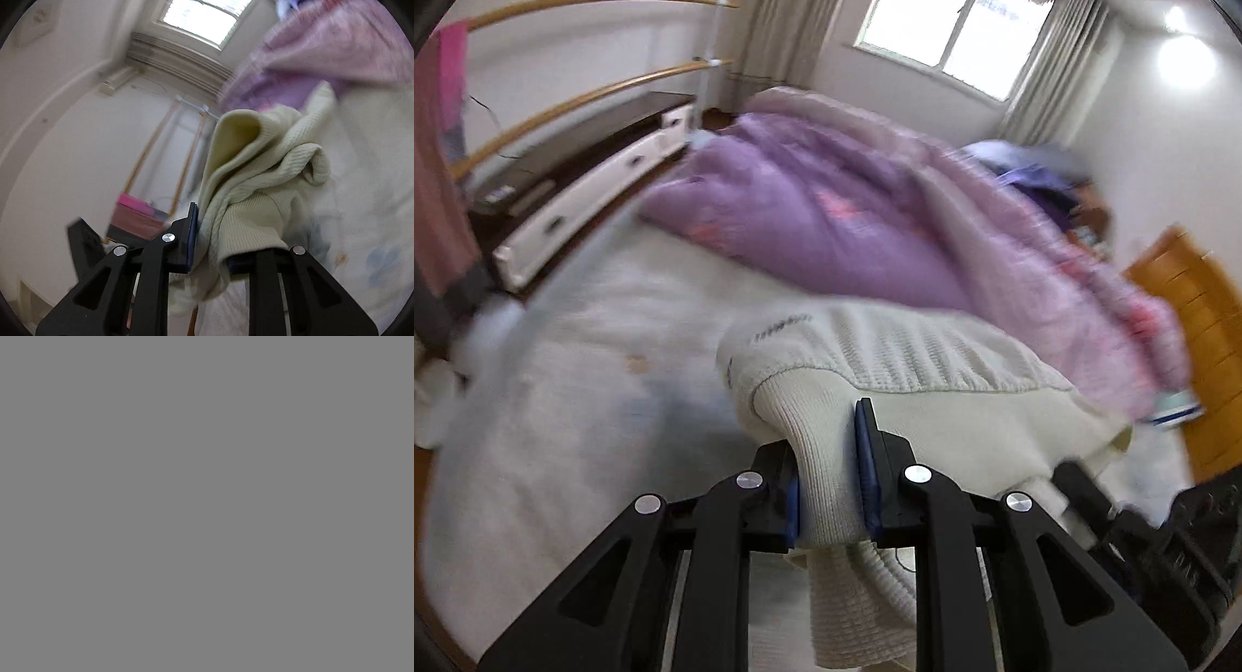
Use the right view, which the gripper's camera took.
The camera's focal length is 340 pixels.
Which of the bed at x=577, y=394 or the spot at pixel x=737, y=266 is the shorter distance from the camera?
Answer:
bed at x=577, y=394
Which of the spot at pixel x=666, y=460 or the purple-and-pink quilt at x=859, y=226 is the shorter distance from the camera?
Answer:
spot at pixel x=666, y=460
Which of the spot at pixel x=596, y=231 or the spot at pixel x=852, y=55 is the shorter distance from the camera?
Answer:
spot at pixel x=596, y=231
